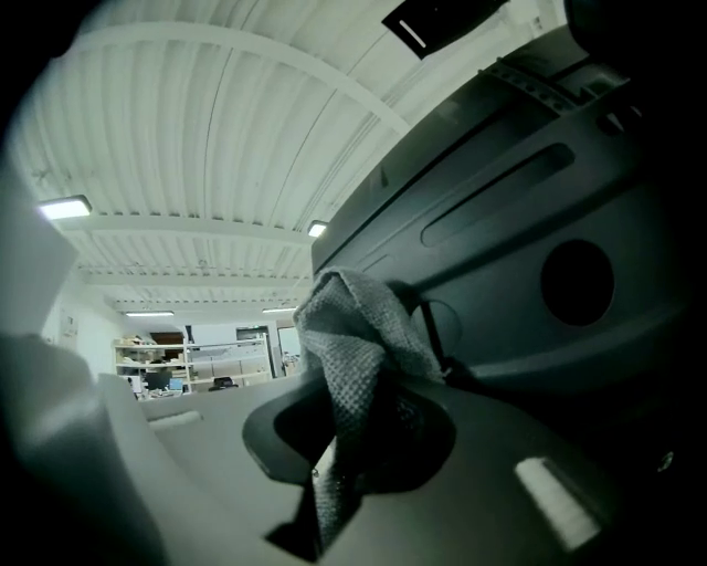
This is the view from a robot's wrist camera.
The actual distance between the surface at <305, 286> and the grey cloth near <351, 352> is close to 4.03 m.
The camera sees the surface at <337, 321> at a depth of 0.10 m.
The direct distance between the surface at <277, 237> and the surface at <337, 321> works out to 2.20 m.
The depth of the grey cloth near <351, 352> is 0.08 m.
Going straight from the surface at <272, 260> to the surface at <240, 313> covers 2.33 m.
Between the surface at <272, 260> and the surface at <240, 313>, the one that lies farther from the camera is the surface at <240, 313>.
